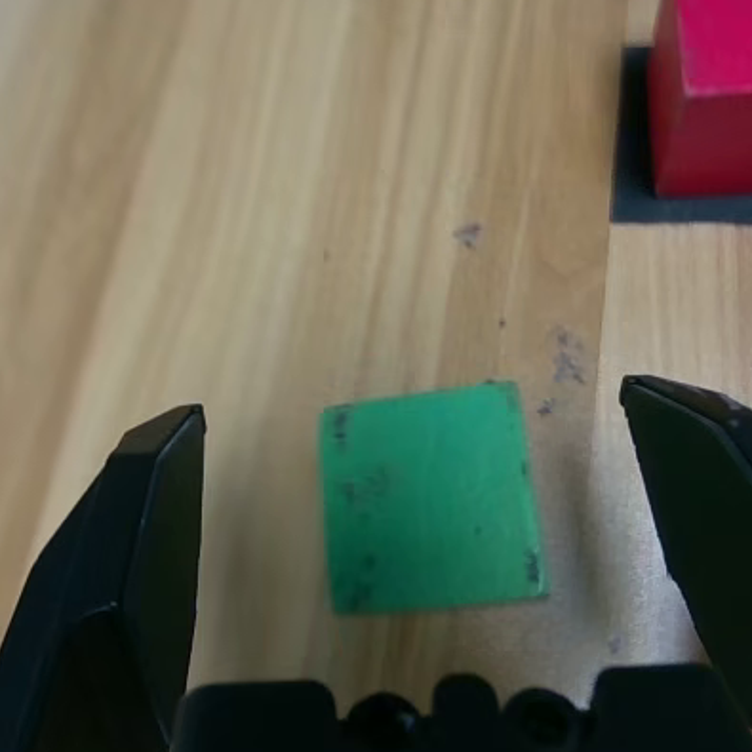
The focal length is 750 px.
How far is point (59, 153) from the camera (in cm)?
23.3
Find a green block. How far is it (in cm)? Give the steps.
Pixel: (427, 495)
Endpoints: (416, 395), (441, 607)
Span in the image = √((441 − 416)² + (607 − 395)²) = 213 px
Actual span ≈ 3.9 cm
Depth = focal length × actual span ÷ span in the image = 750 × 3.9 ÷ 213 = 13.7 cm
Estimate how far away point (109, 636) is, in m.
0.076
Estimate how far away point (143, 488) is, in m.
0.092
